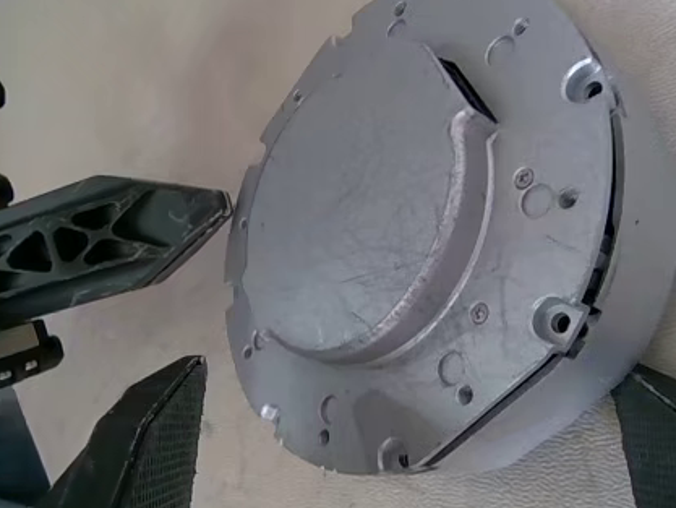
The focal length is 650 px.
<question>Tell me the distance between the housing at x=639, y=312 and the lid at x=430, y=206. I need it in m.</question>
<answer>My estimate is 0.033 m.</answer>
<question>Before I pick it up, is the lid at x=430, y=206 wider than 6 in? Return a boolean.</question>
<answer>false</answer>
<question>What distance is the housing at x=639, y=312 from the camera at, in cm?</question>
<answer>The depth is 9.0 cm.</answer>
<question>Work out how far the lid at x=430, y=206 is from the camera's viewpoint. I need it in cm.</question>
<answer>I'd say 9.5 cm.</answer>
